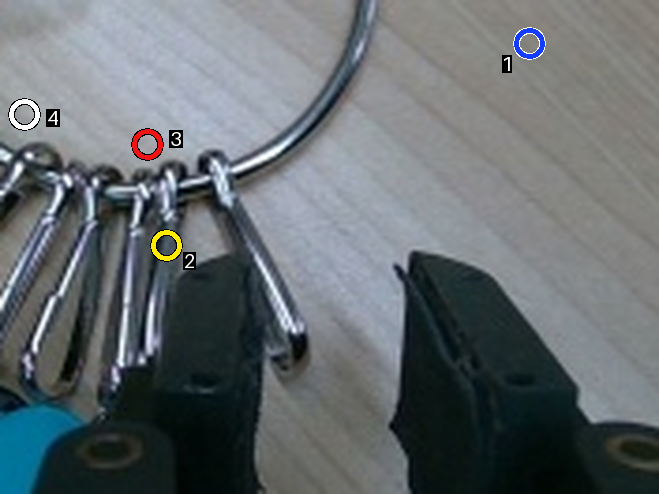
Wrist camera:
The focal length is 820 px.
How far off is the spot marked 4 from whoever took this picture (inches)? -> 5.4 in.
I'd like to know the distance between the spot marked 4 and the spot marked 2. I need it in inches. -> 1.4 in.
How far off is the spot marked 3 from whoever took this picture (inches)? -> 5.5 in.
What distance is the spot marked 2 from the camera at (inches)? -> 5.3 in.
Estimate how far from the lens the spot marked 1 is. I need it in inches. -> 5.9 in.
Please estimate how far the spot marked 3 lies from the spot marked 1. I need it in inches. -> 2.8 in.
